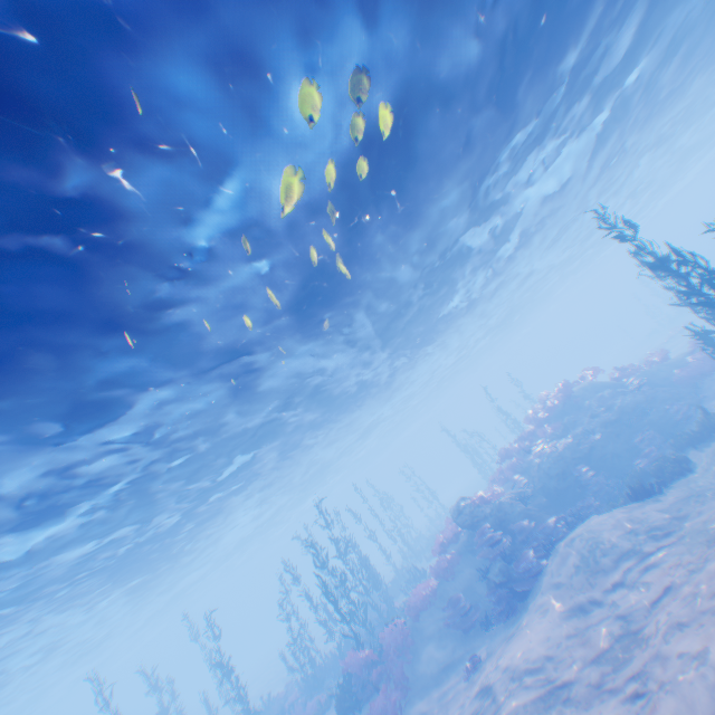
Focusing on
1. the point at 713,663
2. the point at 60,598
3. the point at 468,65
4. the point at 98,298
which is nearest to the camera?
the point at 713,663

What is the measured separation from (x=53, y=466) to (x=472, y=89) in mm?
16053

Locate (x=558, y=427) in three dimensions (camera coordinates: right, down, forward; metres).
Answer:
(11.56, 4.03, 20.61)

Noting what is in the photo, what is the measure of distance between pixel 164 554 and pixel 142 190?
2910cm

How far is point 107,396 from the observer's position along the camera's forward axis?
9820 millimetres

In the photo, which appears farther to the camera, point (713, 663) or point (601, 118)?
point (601, 118)

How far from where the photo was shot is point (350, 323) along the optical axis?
16.1 meters

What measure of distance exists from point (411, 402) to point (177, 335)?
39.7 metres

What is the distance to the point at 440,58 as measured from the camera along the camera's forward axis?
323 inches

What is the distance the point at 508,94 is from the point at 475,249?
8.62 meters

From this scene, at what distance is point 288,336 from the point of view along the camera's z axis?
44.5 ft

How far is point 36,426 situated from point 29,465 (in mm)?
1894

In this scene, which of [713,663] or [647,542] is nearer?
[713,663]

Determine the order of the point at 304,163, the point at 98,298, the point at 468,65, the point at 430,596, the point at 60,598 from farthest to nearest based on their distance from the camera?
1. the point at 60,598
2. the point at 430,596
3. the point at 468,65
4. the point at 304,163
5. the point at 98,298

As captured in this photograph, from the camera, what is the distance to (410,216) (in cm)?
1248

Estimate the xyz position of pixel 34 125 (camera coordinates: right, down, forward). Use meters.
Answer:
(-4.40, -3.15, 4.86)

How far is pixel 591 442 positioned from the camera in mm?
18156

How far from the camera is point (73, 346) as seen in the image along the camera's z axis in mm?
7922

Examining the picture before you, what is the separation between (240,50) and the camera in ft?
18.6

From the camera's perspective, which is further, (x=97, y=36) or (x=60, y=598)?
(x=60, y=598)

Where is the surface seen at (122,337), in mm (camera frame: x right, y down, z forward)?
(-5653, -470, 8594)

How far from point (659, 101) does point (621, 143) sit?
7.40 ft

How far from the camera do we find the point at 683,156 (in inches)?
1389
